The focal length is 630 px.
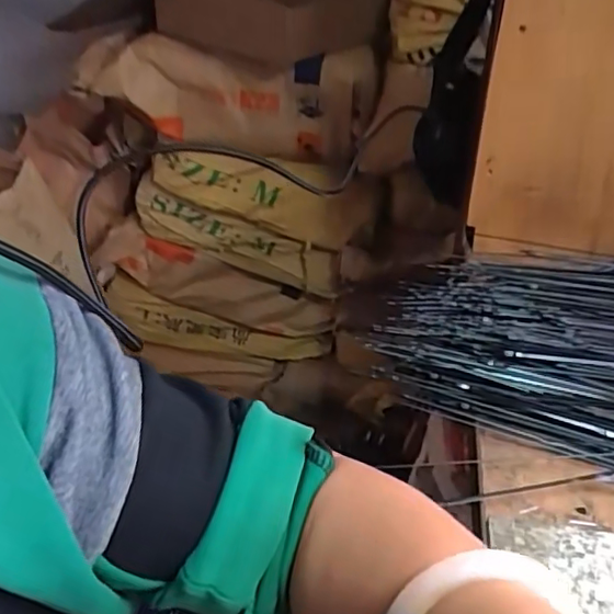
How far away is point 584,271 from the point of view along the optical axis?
23.91 inches

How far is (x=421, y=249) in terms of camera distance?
4.258 feet

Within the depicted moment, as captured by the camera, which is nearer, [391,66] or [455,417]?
[455,417]

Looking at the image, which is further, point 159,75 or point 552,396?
point 159,75

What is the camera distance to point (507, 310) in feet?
1.835

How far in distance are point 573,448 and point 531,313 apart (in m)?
0.127

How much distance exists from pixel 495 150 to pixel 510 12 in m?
0.138

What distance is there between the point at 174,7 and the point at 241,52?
15.7cm

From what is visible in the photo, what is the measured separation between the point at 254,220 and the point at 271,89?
0.927ft

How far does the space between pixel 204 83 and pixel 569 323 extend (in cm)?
80.4

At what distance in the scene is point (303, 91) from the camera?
3.594 ft

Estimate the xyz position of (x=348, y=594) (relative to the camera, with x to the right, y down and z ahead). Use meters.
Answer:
(0.015, 0.105, 0.230)

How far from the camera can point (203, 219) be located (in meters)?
1.349

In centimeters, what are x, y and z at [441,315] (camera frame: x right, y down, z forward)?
(12.1, 0.7, 57.0)

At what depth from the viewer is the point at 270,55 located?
1089 mm

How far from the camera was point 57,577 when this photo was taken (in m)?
0.232

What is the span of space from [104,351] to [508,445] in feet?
1.177

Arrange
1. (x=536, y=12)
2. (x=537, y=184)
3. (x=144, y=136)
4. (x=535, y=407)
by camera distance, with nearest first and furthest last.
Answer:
(x=535, y=407), (x=536, y=12), (x=537, y=184), (x=144, y=136)

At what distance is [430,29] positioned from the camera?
3.577 ft

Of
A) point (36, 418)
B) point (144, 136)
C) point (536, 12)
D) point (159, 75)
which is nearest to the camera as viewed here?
point (36, 418)

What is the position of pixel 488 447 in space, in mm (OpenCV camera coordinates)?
(146, 114, 511)

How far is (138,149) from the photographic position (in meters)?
1.455

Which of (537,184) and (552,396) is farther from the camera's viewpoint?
(537,184)
